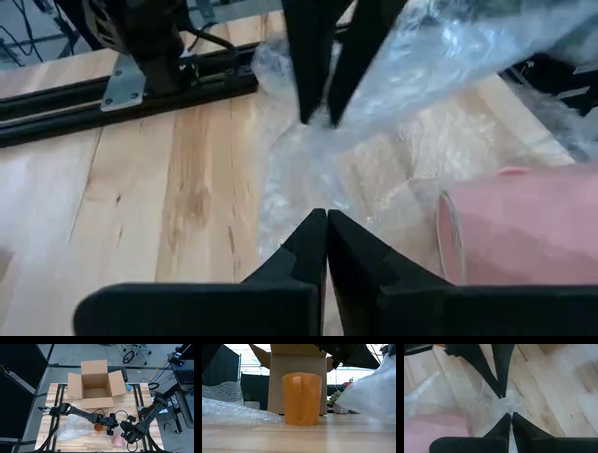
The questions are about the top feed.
Operator: Which direction, up or down in its own view, must the hand go to point right at the pink mug at x=523, y=229?
Robot: down
Operator: In order to align with the pink mug at x=523, y=229, should the arm translate left or right?
Robot: right
Operator: Please estimate how far the pink mug at x=523, y=229 lies ahead of the gripper tips along its pointing axis. In centimeters, please.
Robot: 8.2 cm
